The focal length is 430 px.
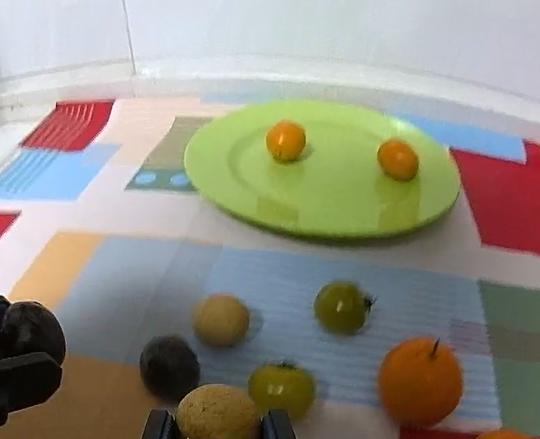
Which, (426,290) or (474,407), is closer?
(474,407)

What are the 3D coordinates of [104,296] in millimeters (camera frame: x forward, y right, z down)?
(236, -97, 43)

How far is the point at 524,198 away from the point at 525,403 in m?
0.22

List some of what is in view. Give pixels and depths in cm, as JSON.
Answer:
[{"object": "green plate", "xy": [352, 219], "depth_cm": 28.0}, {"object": "tan fruit", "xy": [219, 433], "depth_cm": 9.7}]

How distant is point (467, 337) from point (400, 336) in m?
0.04

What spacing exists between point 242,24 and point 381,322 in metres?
0.33

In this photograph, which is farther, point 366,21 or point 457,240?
point 366,21

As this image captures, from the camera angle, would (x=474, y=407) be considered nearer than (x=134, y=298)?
Yes

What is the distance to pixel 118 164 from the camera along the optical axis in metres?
0.37

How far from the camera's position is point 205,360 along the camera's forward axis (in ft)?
0.66

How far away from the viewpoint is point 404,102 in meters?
0.42

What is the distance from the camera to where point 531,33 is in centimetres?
35.5

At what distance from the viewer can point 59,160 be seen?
38.1cm

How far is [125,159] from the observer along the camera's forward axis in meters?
0.37

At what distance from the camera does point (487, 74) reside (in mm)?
396

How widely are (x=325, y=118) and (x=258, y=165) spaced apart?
10.3 cm

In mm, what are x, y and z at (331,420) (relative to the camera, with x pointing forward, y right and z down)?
(176, 29, 89)

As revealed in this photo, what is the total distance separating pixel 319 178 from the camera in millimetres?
336
